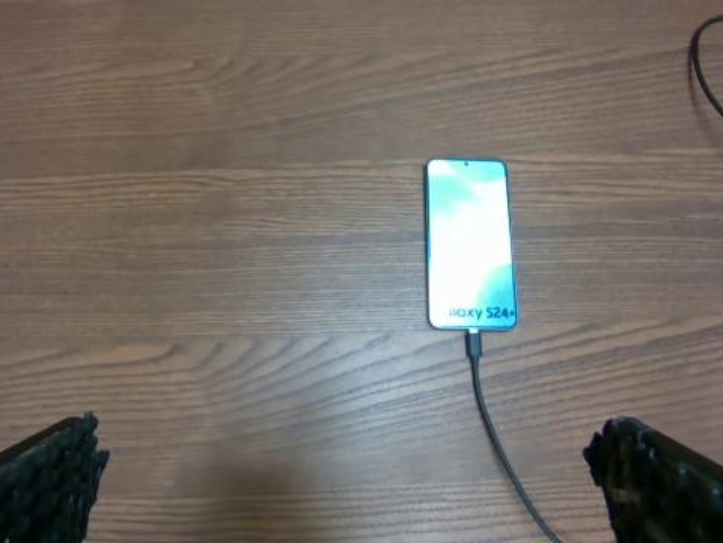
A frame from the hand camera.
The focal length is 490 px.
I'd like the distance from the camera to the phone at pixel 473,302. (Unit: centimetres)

41.8 centimetres.

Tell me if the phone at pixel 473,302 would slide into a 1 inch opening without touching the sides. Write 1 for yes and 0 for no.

0

